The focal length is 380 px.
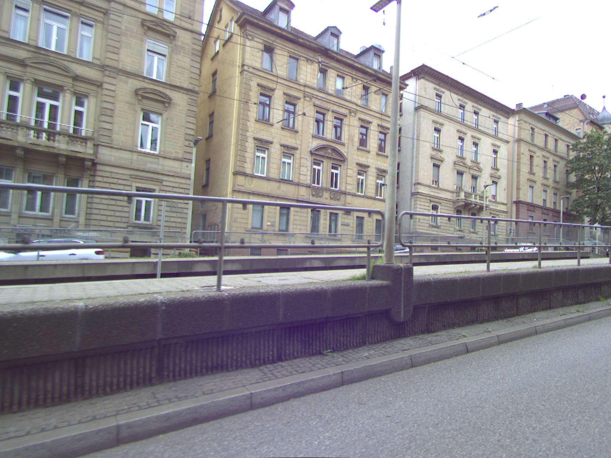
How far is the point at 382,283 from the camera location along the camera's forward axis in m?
4.73

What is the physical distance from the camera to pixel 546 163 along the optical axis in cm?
4703

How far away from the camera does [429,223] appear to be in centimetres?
3409

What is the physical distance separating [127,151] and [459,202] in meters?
29.6

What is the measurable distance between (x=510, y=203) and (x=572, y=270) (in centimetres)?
4003

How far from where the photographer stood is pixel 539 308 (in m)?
6.95

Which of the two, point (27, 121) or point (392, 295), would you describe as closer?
point (392, 295)

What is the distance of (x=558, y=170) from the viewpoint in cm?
4894

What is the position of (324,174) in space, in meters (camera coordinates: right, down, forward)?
(1.36, -3.80, 27.69)

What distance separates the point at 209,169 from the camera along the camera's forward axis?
27825 mm

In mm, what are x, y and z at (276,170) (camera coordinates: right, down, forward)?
(-1957, -3795, 25452)

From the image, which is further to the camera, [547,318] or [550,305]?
[550,305]

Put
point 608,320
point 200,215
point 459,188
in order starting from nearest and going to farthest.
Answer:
point 608,320, point 200,215, point 459,188

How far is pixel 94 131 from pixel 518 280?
20535mm

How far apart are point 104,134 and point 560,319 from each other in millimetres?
20903

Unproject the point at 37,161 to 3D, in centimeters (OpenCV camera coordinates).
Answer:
(-1295, -314, 1830)

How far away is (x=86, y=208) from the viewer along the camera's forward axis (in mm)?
19335

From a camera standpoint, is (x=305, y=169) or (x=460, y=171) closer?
(x=305, y=169)

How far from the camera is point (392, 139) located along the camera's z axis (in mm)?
5241

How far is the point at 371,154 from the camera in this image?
100.0 ft

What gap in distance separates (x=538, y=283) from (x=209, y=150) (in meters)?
24.9

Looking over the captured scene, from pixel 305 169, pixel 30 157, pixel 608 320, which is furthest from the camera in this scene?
pixel 305 169

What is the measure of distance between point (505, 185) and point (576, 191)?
17.1 meters
